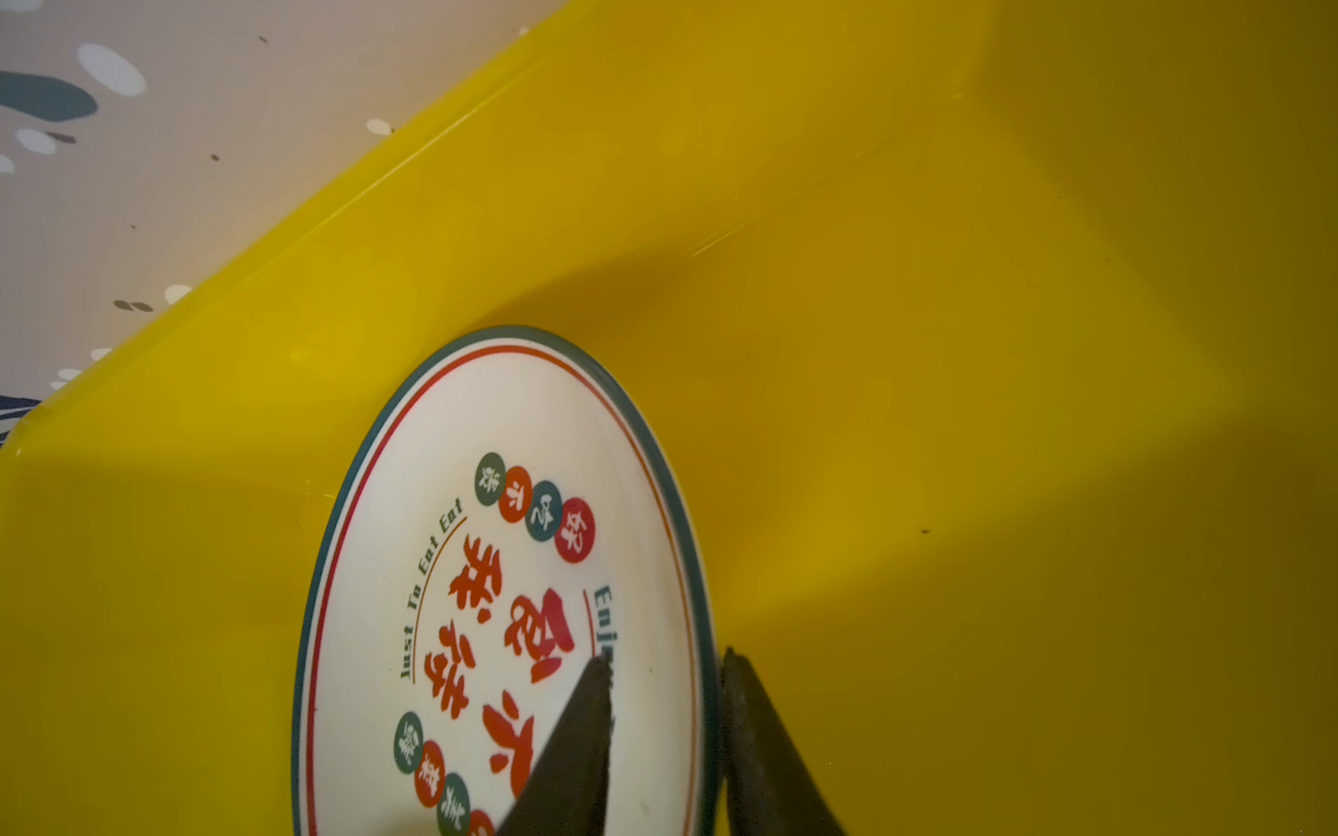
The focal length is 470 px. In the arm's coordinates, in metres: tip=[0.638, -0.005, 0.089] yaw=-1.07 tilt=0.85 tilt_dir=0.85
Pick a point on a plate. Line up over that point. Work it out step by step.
Plate: pixel (509, 559)
Going straight down, the gripper lands at: (674, 672)
Offset right in the picture ~ -0.067 m
Offset up in the picture ~ 0.024 m
Picture right, in the arm's axes = (cos(yaw), sin(yaw)) = (cos(-1.07), sin(-1.07)) = (0.480, -0.877)
Picture up, in the arm's axes = (-sin(yaw), cos(yaw)) = (0.877, 0.480)
Move = offset right * picture right + offset up * picture up = -0.067 * (0.480, -0.877) + 0.024 * (0.877, 0.480) = (-0.011, 0.070) m
New position = tip + move = (0.638, -0.005) + (-0.011, 0.070) = (0.627, 0.065) m
Distance to move = sqrt((-0.011)**2 + 0.070**2) = 0.071 m
Lined up to begin with (within 0.02 m)? 0.071 >= 0.02, so no
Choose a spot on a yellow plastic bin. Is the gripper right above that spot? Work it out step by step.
Yellow plastic bin: pixel (936, 251)
Going straight down, the gripper lands at: (674, 672)
Offset right in the picture ~ 0.075 m
Offset up in the picture ~ 0.114 m
Picture right, in the arm's axes = (cos(yaw), sin(yaw)) = (cos(-1.07), sin(-1.07)) = (0.480, -0.877)
Picture up, in the arm's axes = (-sin(yaw), cos(yaw)) = (0.877, 0.480)
Move = offset right * picture right + offset up * picture up = 0.075 * (0.480, -0.877) + 0.114 * (0.877, 0.480) = (0.136, -0.011) m
New position = tip + move = (0.638, -0.005) + (0.136, -0.011) = (0.774, -0.016) m
Distance to move = sqrt(0.136**2 + (-0.011)**2) = 0.136 m
Lined up (within 0.02 m)? 0.136 >= 0.02, so no
